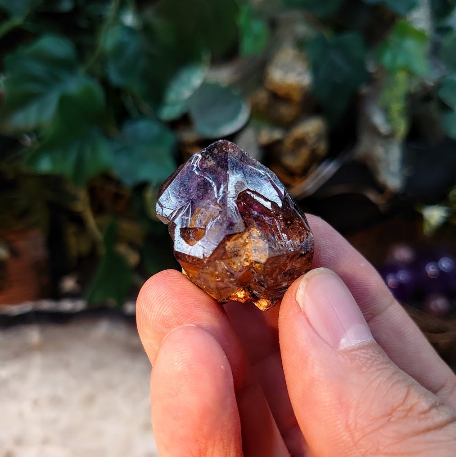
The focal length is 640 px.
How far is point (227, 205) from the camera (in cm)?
11.4
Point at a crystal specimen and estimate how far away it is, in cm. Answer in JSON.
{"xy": [234, 226], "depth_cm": 11.3}
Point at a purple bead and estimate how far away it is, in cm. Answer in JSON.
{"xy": [399, 280], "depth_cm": 19.1}
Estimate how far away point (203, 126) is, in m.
0.169
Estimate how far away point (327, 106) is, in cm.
17.3
